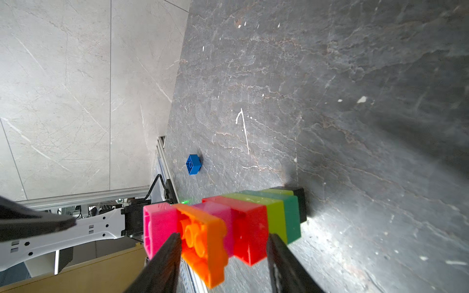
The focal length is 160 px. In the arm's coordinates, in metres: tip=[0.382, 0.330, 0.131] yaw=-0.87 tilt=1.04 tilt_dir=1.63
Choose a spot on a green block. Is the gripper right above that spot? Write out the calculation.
Green block: pixel (274, 204)
Going straight down, the gripper lands at: (227, 240)
Error right in the picture ≈ -0.007 m (measured parallel to the ground, though from here the point appears right of the landing spot)
Error up in the picture ≈ 0.011 m
Picture right, in the arm's axes = (cos(yaw), sin(yaw)) = (cos(-0.87), sin(-0.87)) = (0.645, -0.764)
Picture up, in the arm's axes = (-sin(yaw), cos(yaw)) = (0.764, 0.645)
Move = error right · picture right + error up · picture up = -0.007 · (0.645, -0.764) + 0.011 · (0.764, 0.645) = (0.004, 0.012) m
New position = tip + move = (0.382, 0.330) + (0.004, 0.012) = (0.386, 0.342) m
Distance to move = √(0.004² + 0.012²) = 0.013 m
Lined up (within 0.02 m)? 0.013 < 0.02, so yes
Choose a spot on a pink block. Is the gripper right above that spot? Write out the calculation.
Pink block: pixel (160, 214)
Going straight down, the gripper lands at: (227, 240)
Error right in the picture ≈ -0.054 m
Error up in the picture ≈ 0.005 m
Picture right, in the arm's axes = (cos(yaw), sin(yaw)) = (cos(-0.87), sin(-0.87)) = (0.645, -0.764)
Picture up, in the arm's axes = (-sin(yaw), cos(yaw)) = (0.764, 0.645)
Move = error right · picture right + error up · picture up = -0.054 · (0.645, -0.764) + 0.005 · (0.764, 0.645) = (-0.031, 0.044) m
New position = tip + move = (0.382, 0.330) + (-0.031, 0.044) = (0.351, 0.374) m
Distance to move = √((-0.031)² + 0.044²) = 0.054 m
Lined up (within 0.02 m)? 0.054 ≥ 0.02, so no
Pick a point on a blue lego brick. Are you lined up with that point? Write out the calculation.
Blue lego brick: pixel (193, 164)
Going straight down, the gripper lands at: (227, 240)
Error right in the picture ≈ -0.258 m
Error up in the picture ≈ 0.035 m
Picture right, in the arm's axes = (cos(yaw), sin(yaw)) = (cos(-0.87), sin(-0.87)) = (0.645, -0.764)
Picture up, in the arm's axes = (-sin(yaw), cos(yaw)) = (0.764, 0.645)
Move = error right · picture right + error up · picture up = -0.258 · (0.645, -0.764) + 0.035 · (0.764, 0.645) = (-0.140, 0.220) m
New position = tip + move = (0.382, 0.330) + (-0.140, 0.220) = (0.242, 0.550) m
Distance to move = √((-0.140)² + 0.220²) = 0.261 m
Lined up (within 0.02 m)? 0.261 ≥ 0.02, so no
